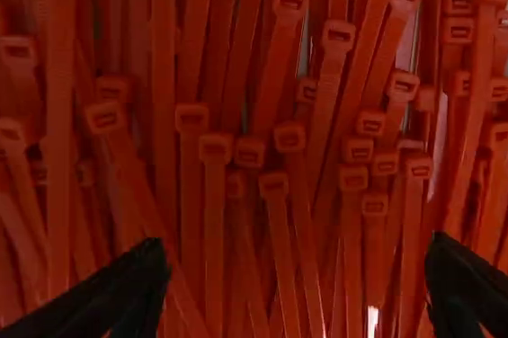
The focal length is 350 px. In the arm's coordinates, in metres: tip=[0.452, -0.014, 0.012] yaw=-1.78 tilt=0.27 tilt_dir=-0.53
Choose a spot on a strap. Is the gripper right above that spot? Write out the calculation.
Strap: pixel (274, 189)
Spot straight below the gripper: (291, 217)
Gap right in the image ≈ -0.005 m
Gap up in the image ≈ 0.011 m
Image right, in the arm's axes = (cos(yaw), sin(yaw)) = (cos(-1.78), sin(-1.78)) = (-0.208, -0.978)
Image up, in the arm's axes = (-sin(yaw), cos(yaw)) = (0.978, -0.208)
Move = gap right × image right + gap up × image up = -0.005 × (-0.208, -0.978) + 0.011 × (0.978, -0.208) = (0.012, 0.003) m
Goal = tip + move = (0.452, -0.014) + (0.012, 0.003) = (0.464, -0.011) m
Distance to move = √(0.012² + 0.003²) = 0.012 m
Lined up (within 0.02 m)? 0.012 < 0.02, so yes
